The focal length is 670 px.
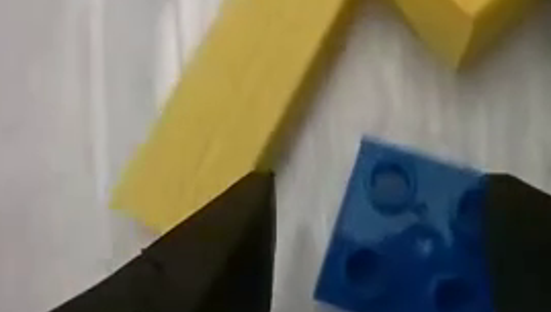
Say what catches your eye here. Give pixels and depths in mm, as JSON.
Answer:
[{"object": "long yellow bar", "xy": [240, 72], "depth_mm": 139}, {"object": "small blue block", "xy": [408, 247], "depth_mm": 121}]

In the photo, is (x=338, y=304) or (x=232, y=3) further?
(x=232, y=3)

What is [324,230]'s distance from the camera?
0.14 m

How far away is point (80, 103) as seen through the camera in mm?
157

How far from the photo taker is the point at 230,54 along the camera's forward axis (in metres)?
0.14

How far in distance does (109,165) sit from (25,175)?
20mm

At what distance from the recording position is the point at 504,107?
145 millimetres

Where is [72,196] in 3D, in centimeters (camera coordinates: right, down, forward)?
(-4.6, 0.9, 15.3)

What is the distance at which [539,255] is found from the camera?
8.1 cm

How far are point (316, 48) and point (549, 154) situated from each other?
56 millimetres

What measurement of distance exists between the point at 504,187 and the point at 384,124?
0.05 metres

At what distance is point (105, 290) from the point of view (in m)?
0.07

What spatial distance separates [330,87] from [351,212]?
3.8 cm

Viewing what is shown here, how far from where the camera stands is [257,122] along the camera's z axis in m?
0.14

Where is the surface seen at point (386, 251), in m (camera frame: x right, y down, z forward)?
(0.020, 0.017, 0.121)

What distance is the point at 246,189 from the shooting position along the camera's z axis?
9.8 centimetres

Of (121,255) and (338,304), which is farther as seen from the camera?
(121,255)

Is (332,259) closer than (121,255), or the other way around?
(332,259)
